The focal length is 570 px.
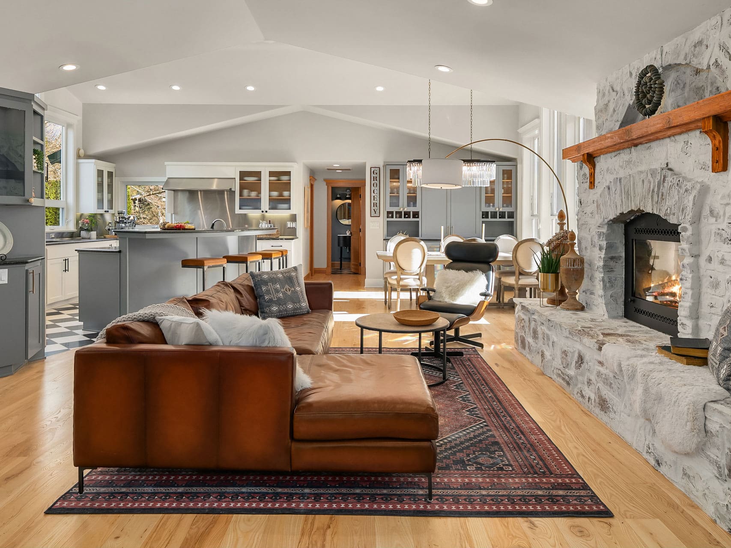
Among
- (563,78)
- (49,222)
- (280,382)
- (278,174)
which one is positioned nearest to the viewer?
(280,382)

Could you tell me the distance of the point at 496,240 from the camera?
942 cm

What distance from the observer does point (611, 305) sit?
4.35 meters

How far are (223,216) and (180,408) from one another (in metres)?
8.67

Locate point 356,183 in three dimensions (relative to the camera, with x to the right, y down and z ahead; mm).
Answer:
(-203, -2058, 12948)

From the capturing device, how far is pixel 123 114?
389 inches

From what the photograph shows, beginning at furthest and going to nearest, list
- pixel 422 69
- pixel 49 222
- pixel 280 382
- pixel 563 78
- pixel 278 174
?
pixel 278 174 → pixel 49 222 → pixel 422 69 → pixel 563 78 → pixel 280 382

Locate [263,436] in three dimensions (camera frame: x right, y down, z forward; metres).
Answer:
(-0.44, 0.70, 2.49)

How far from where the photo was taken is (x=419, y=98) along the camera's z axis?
9.45 m

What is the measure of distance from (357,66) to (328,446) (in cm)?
644

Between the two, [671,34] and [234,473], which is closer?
[234,473]

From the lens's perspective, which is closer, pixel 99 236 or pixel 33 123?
pixel 33 123

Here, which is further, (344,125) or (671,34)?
(344,125)

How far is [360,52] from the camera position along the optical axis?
18.7ft

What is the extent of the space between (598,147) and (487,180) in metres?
3.49

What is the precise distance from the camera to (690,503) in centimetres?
243

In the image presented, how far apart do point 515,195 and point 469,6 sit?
6745mm

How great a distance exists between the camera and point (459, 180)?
6960 millimetres

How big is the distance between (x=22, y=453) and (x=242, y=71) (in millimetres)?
6441

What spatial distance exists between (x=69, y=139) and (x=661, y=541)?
32.8 feet

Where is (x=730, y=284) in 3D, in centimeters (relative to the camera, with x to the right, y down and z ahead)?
(185, 5, 289)

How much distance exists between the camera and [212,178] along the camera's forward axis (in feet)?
34.5

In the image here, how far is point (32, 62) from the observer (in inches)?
193
